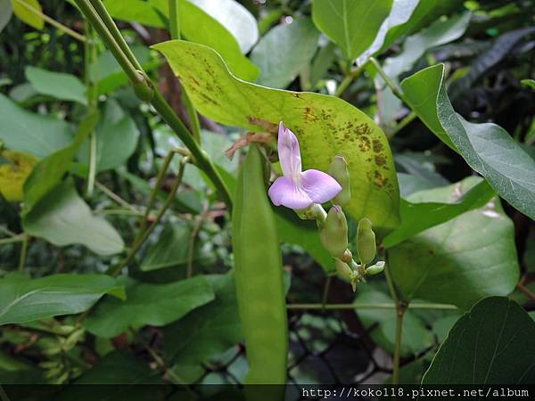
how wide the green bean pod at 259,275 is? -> about 1.8 cm
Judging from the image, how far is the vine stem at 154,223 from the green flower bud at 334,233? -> about 14.1 cm
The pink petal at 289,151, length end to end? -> about 2.1 cm
